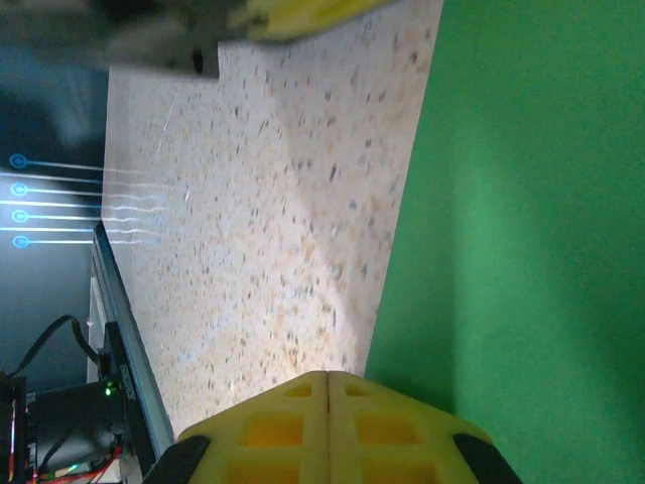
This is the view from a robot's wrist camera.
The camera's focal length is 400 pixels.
- please estimate depth for the paper at <534, 223>
- ~0.062 m.
- Is the distance from the camera to the surface at <324, 418> greater than the distance to the surface at <75, 194>? Yes or no?
- No.
- Determine whether the surface at <34, 154> or the surface at <421, 319> is closer to the camera.
- The surface at <421, 319>.
- Checking: how far is the surface at <59, 147> from my camera right now?
- ~0.499 m.
- I need to know: is the surface at <336, 424> nearer the camera than the surface at <209, 312> is? Yes or no?
- Yes.
